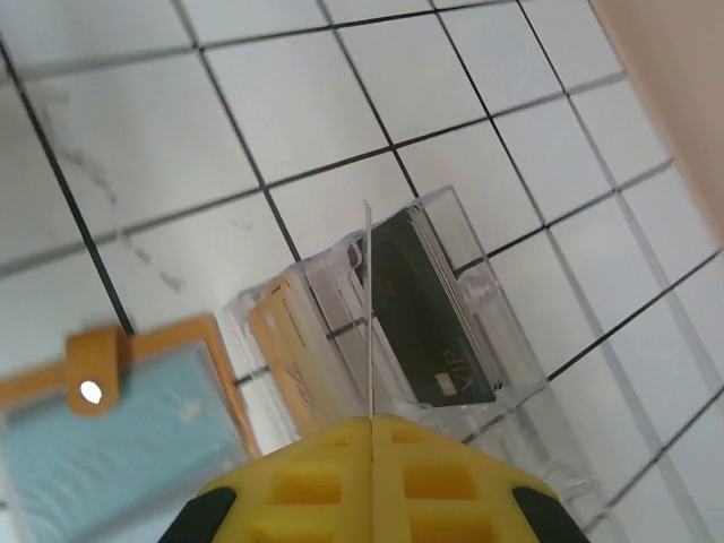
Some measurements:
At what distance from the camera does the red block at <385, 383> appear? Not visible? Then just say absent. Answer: absent
